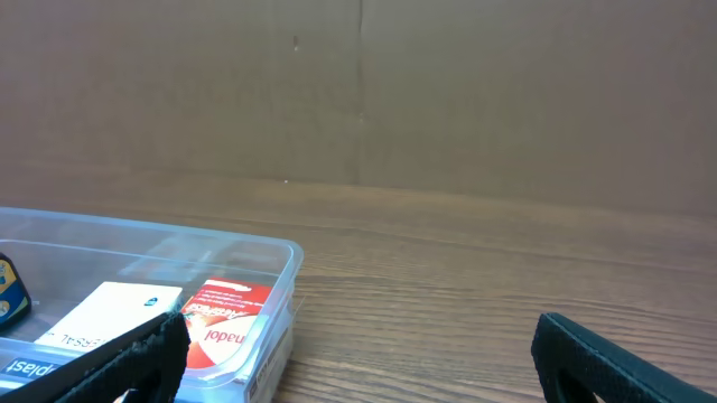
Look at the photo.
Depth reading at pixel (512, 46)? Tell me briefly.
The depth is 20.1 inches.
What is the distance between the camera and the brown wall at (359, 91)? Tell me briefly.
The camera is 22.5 inches from the brown wall at (359, 91).
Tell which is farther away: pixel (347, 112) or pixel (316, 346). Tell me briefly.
The more distant is pixel (347, 112).
